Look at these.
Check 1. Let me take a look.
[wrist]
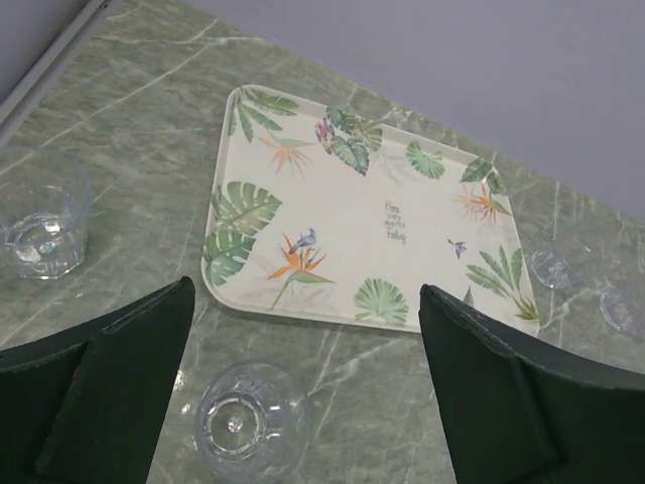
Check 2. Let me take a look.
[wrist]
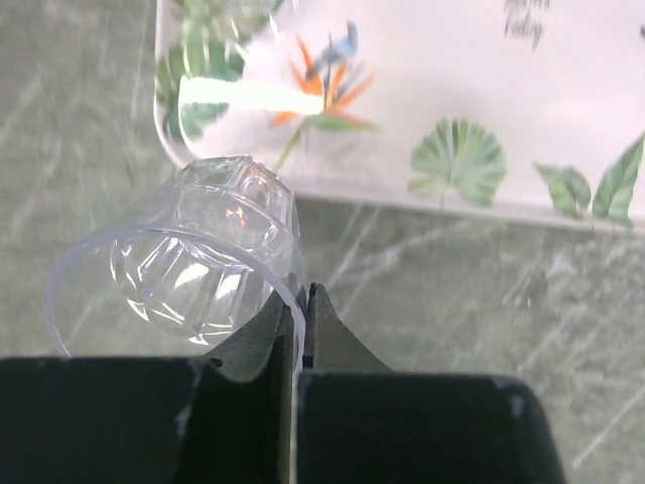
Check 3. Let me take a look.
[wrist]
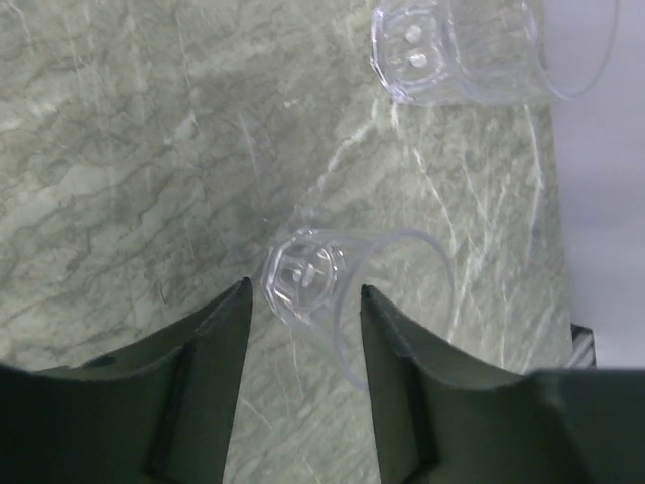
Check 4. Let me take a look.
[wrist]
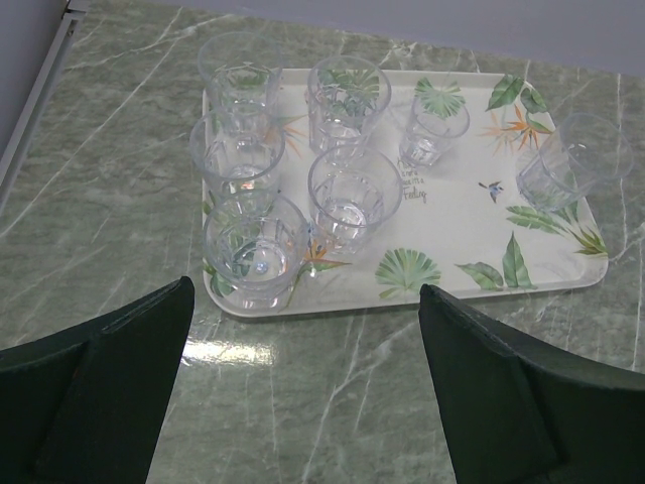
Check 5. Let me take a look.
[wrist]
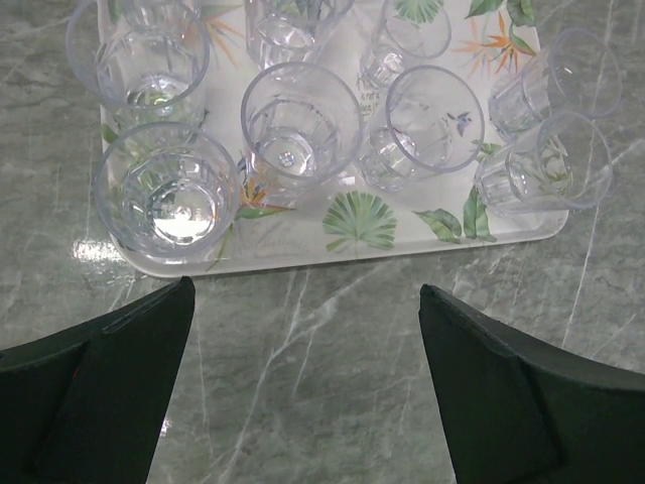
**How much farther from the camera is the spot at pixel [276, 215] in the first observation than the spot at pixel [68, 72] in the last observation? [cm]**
13.6 centimeters

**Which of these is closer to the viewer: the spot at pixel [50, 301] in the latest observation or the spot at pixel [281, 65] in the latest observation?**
the spot at pixel [50, 301] in the latest observation

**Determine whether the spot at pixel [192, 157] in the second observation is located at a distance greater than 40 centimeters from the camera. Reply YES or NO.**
NO

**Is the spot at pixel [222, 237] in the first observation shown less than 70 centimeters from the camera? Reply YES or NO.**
YES

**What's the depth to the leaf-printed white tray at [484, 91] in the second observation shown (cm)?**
approximately 27.0 centimeters

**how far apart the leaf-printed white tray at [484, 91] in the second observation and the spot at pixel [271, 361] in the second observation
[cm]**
approximately 26.2 centimeters

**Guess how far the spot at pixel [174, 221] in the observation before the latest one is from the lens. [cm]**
approximately 41.1 centimeters

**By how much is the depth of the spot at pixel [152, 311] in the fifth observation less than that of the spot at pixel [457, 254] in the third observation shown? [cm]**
16.7 centimeters

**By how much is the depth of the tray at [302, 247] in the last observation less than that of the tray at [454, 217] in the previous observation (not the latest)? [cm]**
10.5 centimeters

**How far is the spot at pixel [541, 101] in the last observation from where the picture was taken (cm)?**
approximately 43.4 centimeters

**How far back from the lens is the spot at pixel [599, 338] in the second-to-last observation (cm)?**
approximately 42.3 centimeters

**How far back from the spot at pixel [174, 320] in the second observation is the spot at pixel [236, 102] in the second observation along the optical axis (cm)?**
approximately 6.1 centimeters

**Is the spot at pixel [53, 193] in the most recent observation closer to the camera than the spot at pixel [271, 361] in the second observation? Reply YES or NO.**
NO

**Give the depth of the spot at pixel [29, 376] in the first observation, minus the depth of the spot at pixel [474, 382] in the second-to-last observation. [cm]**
-2.9 centimeters

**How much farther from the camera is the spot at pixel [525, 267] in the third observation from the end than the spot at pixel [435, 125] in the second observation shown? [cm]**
7.1 centimeters

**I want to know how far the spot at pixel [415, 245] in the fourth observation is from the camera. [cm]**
approximately 43.0 centimeters

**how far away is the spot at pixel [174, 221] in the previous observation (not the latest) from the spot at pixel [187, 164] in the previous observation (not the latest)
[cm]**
approximately 7.1 centimeters

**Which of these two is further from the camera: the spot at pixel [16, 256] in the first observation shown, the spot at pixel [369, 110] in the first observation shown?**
the spot at pixel [369, 110] in the first observation shown

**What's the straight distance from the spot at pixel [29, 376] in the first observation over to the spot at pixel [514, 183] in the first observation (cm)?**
approximately 73.7 centimeters

